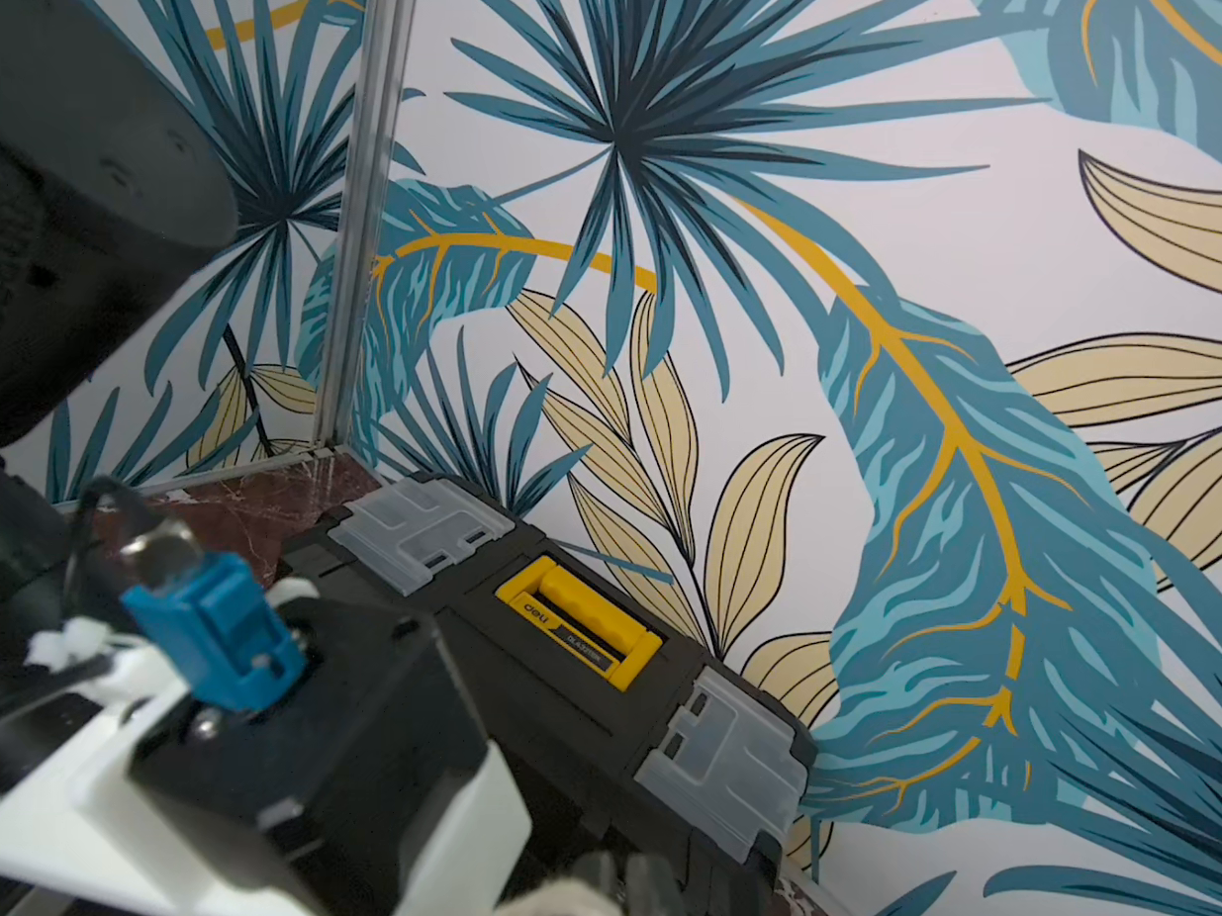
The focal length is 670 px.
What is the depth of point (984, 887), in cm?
56.6
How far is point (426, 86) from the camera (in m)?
0.70
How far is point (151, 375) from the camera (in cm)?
71.0
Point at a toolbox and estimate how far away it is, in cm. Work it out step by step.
Pixel: (657, 761)
Opposite edges: (297, 536), (775, 872)
Size in pixels = √((775 − 297)² + (872 − 536)²) = 584 px
True size ≈ 38.4 cm
Depth = focal length × true size / size in pixels = 670 × 38.4 / 584 = 44.1 cm
